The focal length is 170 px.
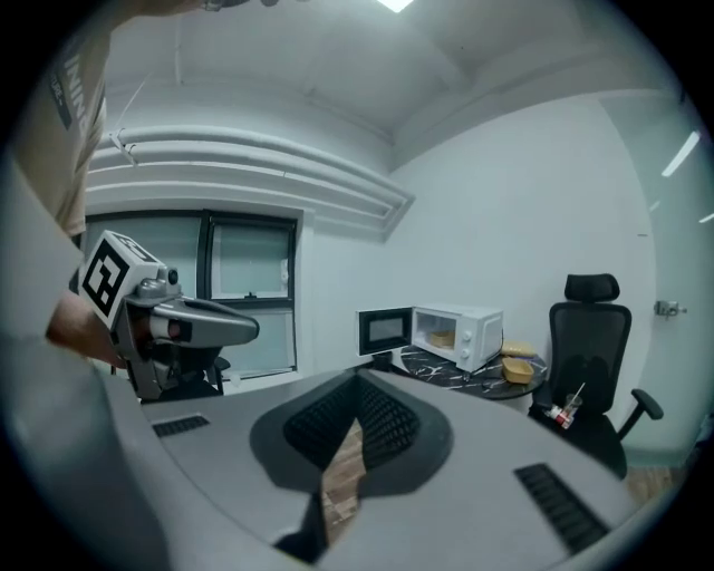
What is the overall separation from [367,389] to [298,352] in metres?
1.776

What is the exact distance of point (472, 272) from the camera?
120.2 cm

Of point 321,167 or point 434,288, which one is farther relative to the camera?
point 434,288

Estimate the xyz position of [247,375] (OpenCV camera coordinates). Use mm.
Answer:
(-1157, 953, 1436)

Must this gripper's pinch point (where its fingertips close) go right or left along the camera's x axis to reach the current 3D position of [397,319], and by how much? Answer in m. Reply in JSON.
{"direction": "right", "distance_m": 0.232}

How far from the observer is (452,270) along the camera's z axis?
1353 mm

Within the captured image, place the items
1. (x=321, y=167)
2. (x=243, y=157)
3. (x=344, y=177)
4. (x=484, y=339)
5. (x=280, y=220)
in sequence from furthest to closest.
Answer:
(x=280, y=220) → (x=344, y=177) → (x=321, y=167) → (x=243, y=157) → (x=484, y=339)

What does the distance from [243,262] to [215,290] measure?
388mm

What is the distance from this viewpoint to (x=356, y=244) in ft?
6.132

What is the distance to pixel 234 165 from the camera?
41.06 inches

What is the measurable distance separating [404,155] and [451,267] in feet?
5.112

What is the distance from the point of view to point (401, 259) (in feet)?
6.124

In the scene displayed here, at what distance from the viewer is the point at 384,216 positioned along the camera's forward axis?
2.075 meters

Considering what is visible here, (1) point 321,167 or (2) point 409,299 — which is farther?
(2) point 409,299

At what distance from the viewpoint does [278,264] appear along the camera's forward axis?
1.676 metres

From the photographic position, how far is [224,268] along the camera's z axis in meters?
1.384

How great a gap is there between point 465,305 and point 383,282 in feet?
3.330

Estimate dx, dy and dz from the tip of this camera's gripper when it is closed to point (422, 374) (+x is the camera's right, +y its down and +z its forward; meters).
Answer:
(0.287, 0.342, 0.551)

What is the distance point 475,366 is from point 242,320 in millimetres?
829

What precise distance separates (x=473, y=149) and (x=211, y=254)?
2581 mm

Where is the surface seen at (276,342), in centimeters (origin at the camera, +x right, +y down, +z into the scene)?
(-87.6, 63.1, 163.6)

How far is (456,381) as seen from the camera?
0.562 meters

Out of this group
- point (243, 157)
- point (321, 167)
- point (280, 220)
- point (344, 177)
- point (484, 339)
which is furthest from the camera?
point (280, 220)

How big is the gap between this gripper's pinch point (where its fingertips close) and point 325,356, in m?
1.746

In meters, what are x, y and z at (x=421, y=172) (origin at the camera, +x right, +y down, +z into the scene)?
(0.689, -1.226, 1.582)

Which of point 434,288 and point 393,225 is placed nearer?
point 434,288

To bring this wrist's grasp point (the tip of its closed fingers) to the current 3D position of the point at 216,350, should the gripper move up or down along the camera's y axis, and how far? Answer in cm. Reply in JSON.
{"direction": "down", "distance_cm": 2.3}
